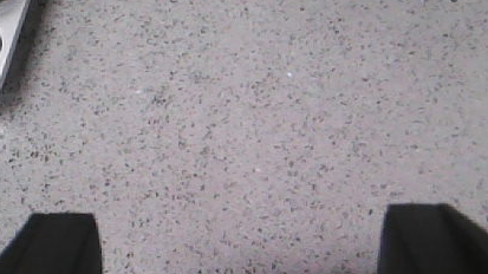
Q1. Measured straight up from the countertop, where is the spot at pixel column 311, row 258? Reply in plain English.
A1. It's 0.0 inches up.

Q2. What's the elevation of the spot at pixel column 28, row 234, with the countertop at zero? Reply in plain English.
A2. Its height is 5.8 inches.

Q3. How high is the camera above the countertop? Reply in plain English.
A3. It's 10.2 inches up.

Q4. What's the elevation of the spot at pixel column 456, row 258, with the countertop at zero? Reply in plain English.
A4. Its height is 6.6 inches.

